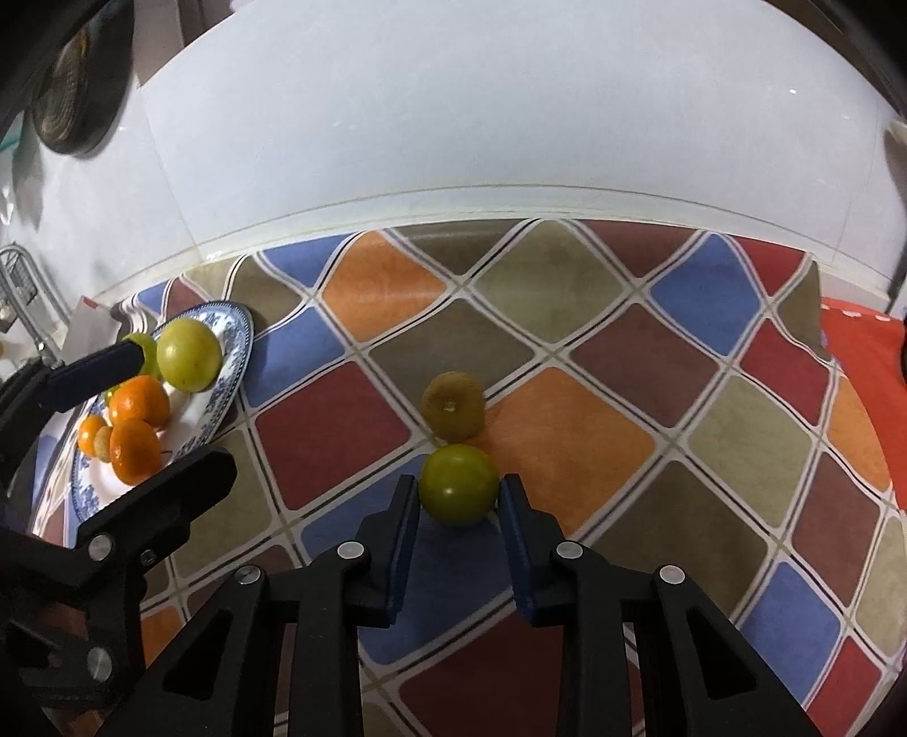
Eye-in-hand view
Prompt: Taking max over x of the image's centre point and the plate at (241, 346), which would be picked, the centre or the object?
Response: the centre

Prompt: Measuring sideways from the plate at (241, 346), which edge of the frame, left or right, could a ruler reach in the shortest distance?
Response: left

